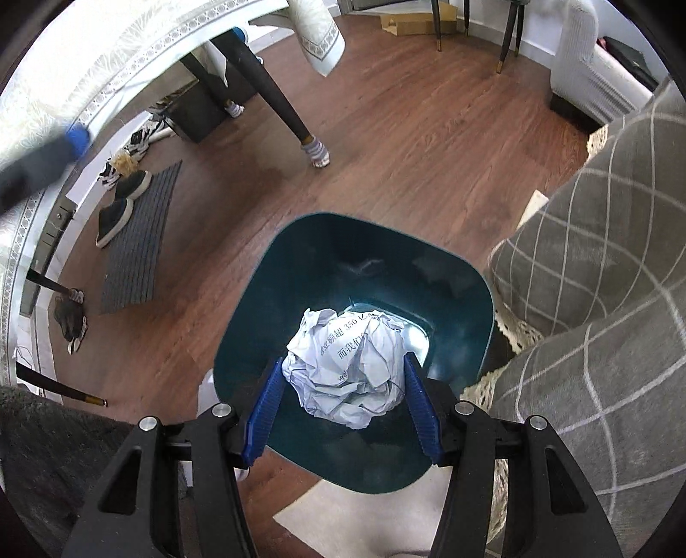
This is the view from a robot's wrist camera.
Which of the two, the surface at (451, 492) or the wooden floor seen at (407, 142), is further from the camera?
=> The wooden floor seen at (407, 142)
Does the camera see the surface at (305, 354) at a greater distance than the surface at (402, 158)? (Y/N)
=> N
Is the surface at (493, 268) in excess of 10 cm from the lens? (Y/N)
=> Y
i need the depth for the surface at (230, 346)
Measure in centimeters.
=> 24.2 cm
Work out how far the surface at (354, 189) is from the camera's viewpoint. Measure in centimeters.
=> 59.3 cm
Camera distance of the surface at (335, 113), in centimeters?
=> 69.7 cm
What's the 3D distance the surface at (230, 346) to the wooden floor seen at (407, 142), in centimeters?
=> 64.7 cm
